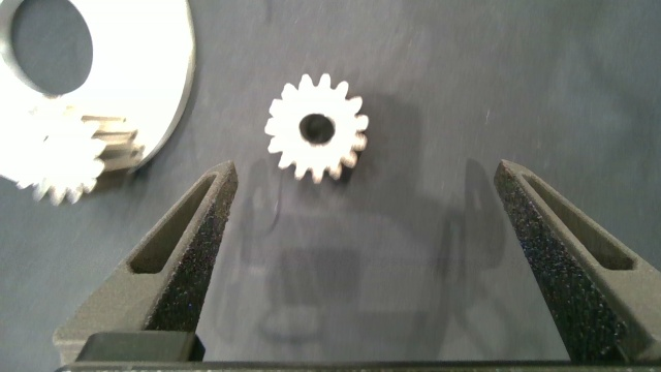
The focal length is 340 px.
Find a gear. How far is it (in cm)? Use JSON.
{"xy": [315, 125], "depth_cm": 14.2}
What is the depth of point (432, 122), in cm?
15.6
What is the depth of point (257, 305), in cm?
17.9
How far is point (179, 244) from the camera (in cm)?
8.5
